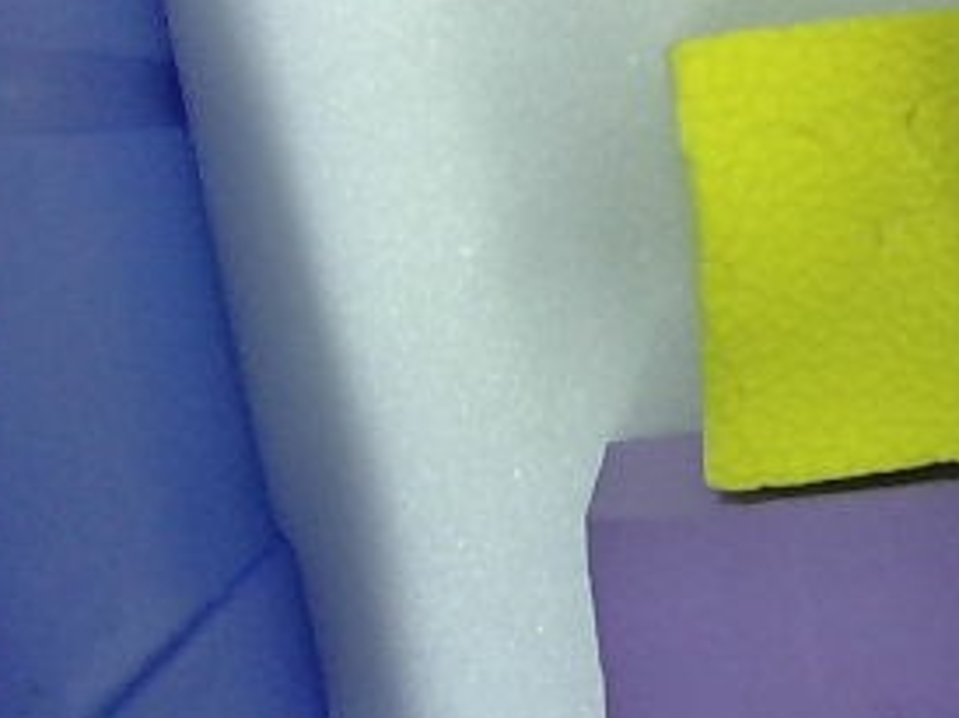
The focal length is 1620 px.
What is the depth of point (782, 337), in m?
0.216
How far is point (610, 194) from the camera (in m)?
0.277
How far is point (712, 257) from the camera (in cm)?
21.7
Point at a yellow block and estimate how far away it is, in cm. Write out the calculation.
Position in the image: (911, 264)
Opposite edges: (887, 18), (926, 465)
Size in pixels = √((926 − 887)² + (465 − 18)²) = 449 px
True size ≈ 5.9 cm
Depth = focal length × true size / size in pixels = 1620 × 5.9 / 449 = 21.3 cm
